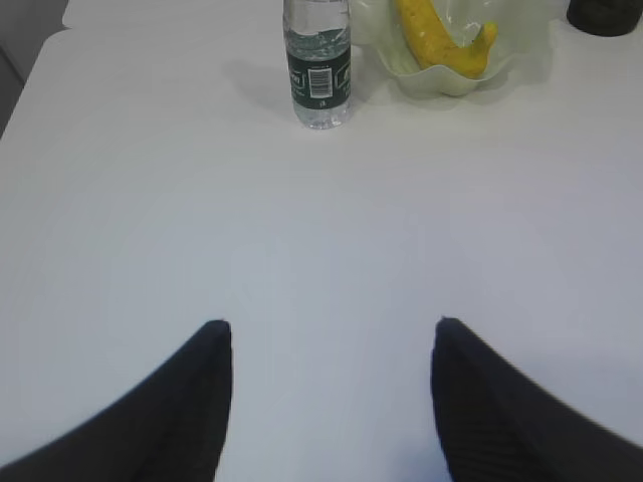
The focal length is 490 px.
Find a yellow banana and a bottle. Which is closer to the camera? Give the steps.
Yellow banana: pixel (429, 40), depth ≈ 51.7 cm
Bottle: pixel (315, 24), depth ≈ 40.8 cm
Depths: 40.8 < 51.7
Answer: bottle
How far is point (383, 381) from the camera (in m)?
0.328
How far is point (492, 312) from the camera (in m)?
0.353
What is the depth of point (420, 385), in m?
0.325
